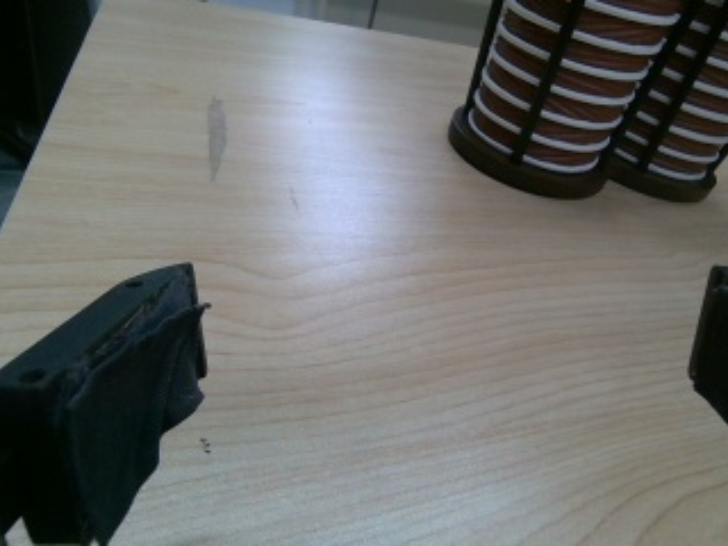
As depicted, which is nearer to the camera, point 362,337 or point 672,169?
point 362,337

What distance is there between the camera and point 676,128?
29.4cm

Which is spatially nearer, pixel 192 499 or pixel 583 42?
pixel 192 499

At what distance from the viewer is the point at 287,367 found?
0.512 ft

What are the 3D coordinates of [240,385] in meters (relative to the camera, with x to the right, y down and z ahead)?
(-0.036, 0.033, 0.148)

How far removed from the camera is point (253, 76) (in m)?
0.330

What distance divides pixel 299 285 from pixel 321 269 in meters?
0.013

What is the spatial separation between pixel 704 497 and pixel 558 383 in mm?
54

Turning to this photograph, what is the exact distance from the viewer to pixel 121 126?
247 mm

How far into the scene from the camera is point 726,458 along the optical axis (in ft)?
0.522

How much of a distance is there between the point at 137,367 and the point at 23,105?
57.28 inches

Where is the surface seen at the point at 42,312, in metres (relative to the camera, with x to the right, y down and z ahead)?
(-0.097, 0.012, 0.155)

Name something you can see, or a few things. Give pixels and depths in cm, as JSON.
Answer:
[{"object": "holder bases", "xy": [574, 171], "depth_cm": 28.5}]

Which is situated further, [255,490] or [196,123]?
[196,123]

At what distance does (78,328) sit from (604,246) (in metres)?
0.247

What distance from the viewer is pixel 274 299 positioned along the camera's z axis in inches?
7.01

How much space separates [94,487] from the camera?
0.064 metres

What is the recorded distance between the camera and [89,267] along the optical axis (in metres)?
0.173
